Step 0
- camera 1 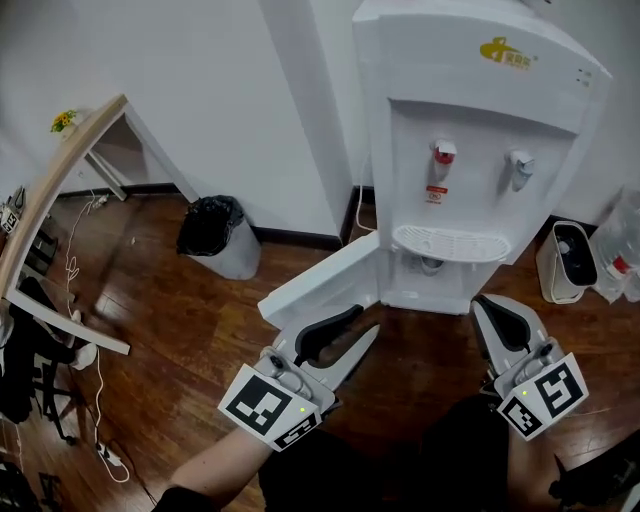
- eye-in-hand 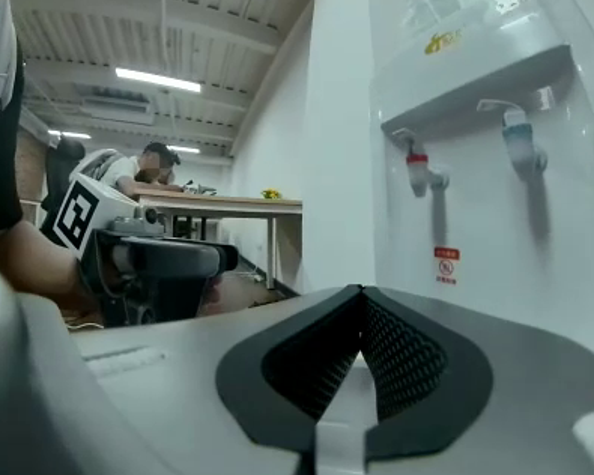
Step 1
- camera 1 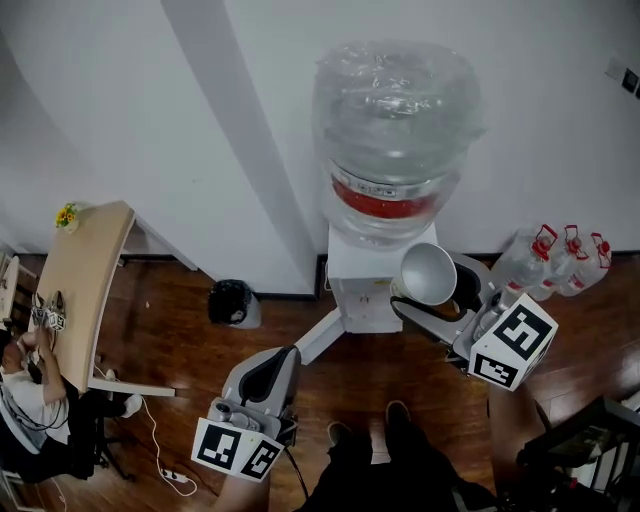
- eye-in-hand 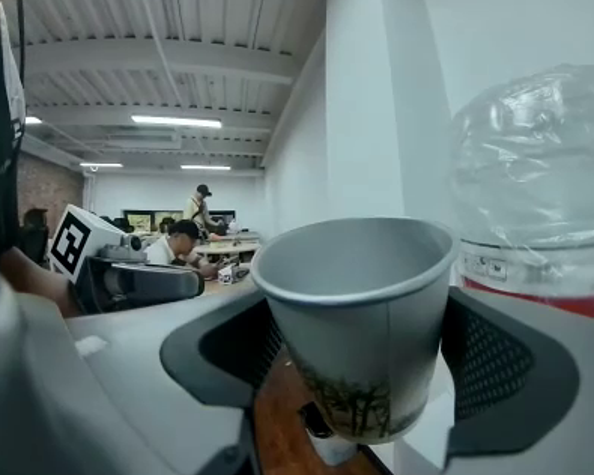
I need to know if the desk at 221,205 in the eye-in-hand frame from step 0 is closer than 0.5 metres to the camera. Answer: Nope.
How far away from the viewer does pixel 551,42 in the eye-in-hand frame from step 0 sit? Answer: 0.07 metres.
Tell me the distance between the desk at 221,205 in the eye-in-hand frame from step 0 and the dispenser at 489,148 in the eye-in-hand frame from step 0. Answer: 1.31 metres.
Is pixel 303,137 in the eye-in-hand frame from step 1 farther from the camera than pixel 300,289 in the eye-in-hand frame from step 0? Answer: Yep.
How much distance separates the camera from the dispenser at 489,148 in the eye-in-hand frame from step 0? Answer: 0.18 metres.
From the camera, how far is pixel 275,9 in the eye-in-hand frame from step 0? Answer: 1.82 metres.
